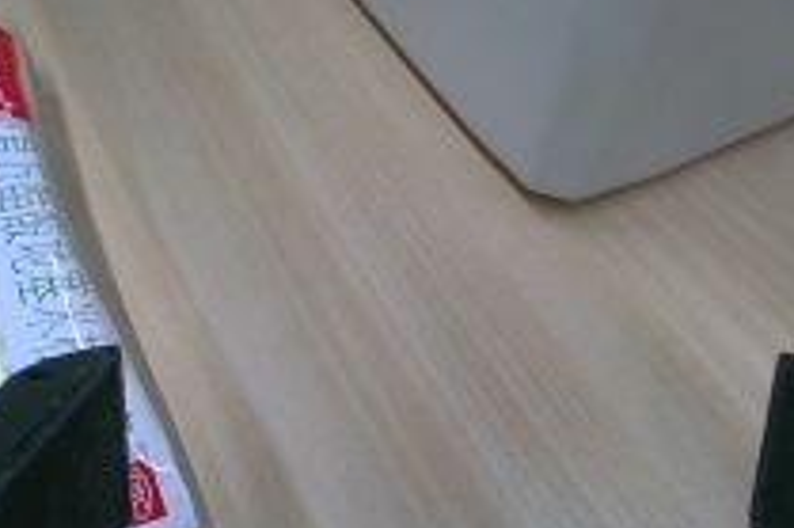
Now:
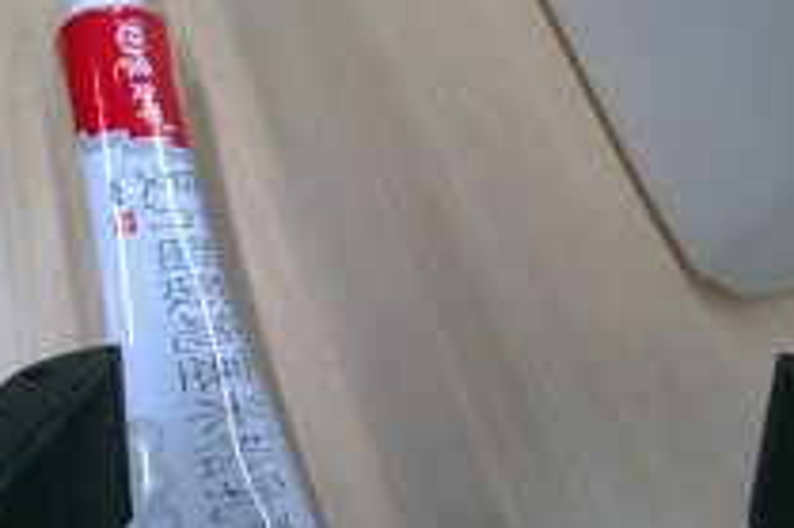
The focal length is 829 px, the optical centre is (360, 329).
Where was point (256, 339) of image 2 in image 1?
[107, 283]
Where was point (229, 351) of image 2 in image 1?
[65, 270]
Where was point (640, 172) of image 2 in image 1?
[448, 109]
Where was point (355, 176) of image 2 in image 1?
[195, 148]
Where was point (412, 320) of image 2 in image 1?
[251, 252]
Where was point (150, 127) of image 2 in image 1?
out of view
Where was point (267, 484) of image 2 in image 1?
hidden
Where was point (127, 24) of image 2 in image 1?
out of view
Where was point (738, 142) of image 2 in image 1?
[497, 43]
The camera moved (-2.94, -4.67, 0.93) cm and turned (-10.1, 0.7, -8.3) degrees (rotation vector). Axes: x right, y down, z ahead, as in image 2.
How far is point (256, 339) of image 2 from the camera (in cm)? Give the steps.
Match in image 1: (107, 283)
Lens distortion: small
With the camera's turn undone = (107, 283) rotated by (10.1, -0.7, 8.3) degrees = (109, 95)
Shift in y = 95 - 339 = -244 px
Pixels from centre = 95 - 329 = -234 px
Depth = (focal length × move down - pixels from centre × move ahead) / shift = (829 × (-4.67) - (-234) × 0.93) / (-244) = (-3871.43 - (-217.62)) / (-244) = -3653.81 / (-244) = 15.0 cm
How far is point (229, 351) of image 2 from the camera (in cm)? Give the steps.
Match in image 1: (65, 270)
Lens distortion: small
With the camera's turn undone = (65, 270) rotated by (10.1, -0.7, 8.3) degrees = (66, 75)
Shift in y = 75 - 351 = -276 px
Pixels from centre = 75 - 329 = -254 px
Depth = (focal length × move down - pixels from centre × move ahead) / shift = (829 × (-4.67) - (-254) × 0.93) / (-276) = (-3871.43 - (-236.22)) / (-276) = -3635.21 / (-276) = 13.2 cm
